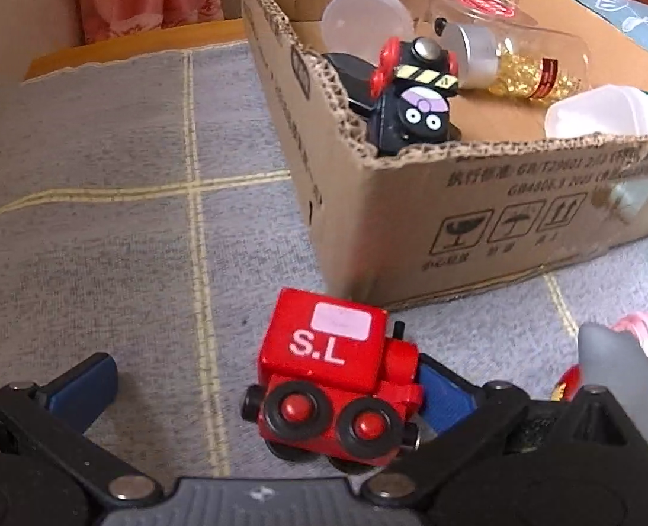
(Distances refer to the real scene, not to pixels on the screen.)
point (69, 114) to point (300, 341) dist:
21.2 cm
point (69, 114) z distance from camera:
22.7 cm
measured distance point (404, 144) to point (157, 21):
60.5 cm
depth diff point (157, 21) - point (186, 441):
44.2 cm
